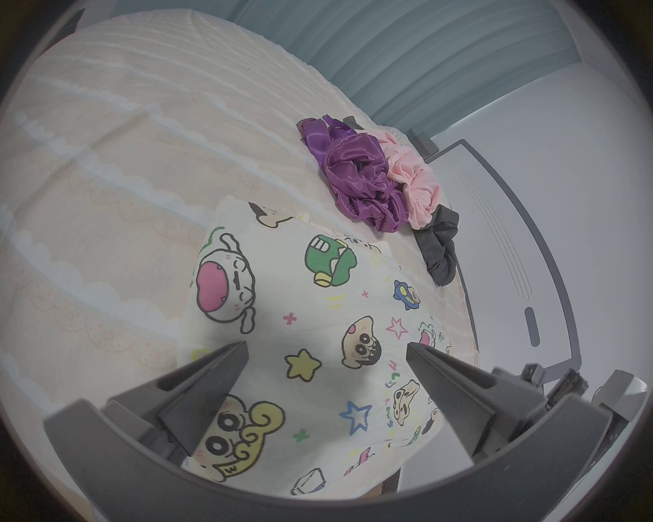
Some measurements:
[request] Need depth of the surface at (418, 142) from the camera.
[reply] around 1162 millimetres
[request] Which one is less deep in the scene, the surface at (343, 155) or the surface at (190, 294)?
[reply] the surface at (190, 294)
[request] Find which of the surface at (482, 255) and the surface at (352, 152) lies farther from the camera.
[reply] the surface at (482, 255)
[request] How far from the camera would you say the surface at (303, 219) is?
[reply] around 176 millimetres
